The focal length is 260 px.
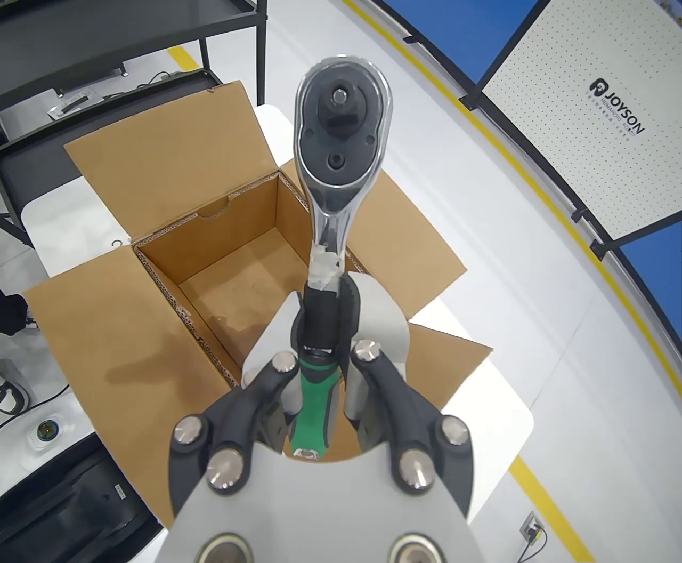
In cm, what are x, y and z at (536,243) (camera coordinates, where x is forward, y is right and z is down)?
(162.3, 135.8, -29.6)

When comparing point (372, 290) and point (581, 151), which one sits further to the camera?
point (581, 151)

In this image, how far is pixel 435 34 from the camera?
1.701 meters

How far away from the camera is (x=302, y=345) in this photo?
128mm

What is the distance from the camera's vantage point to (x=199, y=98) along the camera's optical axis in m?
0.301

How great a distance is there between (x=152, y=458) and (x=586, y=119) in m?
2.441

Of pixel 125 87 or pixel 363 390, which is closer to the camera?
pixel 363 390

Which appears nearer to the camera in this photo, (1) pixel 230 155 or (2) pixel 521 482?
(1) pixel 230 155

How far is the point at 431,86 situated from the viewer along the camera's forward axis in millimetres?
1853

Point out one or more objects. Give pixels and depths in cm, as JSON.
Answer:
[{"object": "box", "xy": [159, 159], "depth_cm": 30.2}, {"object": "wrench", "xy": [344, 133], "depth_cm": 9.4}]

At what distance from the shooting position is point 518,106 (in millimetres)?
1633

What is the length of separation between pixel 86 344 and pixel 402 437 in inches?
13.16

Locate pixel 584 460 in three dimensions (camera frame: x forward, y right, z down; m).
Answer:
(1.274, 1.381, 0.932)

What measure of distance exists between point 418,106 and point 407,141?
40.1 centimetres

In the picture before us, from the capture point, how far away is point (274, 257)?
0.508 metres

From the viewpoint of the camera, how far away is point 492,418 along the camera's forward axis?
1.700 feet

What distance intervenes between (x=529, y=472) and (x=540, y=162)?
201.7cm

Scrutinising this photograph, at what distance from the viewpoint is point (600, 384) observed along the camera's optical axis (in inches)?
56.78
